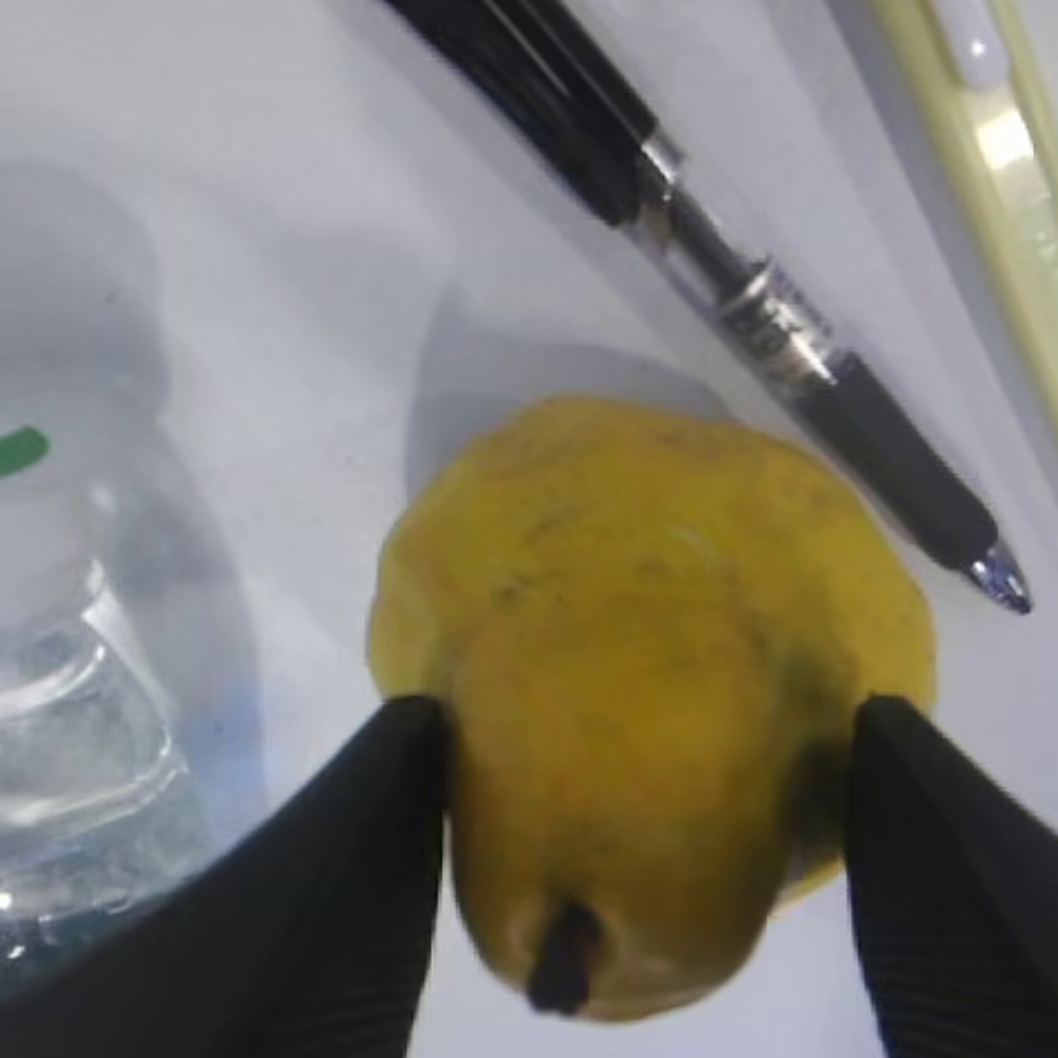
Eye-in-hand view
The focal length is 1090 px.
- Do you know how wide the yellow pear is?
- 65 mm
- How far away from the viewer does the yellow-green knife sit?
- 152 mm
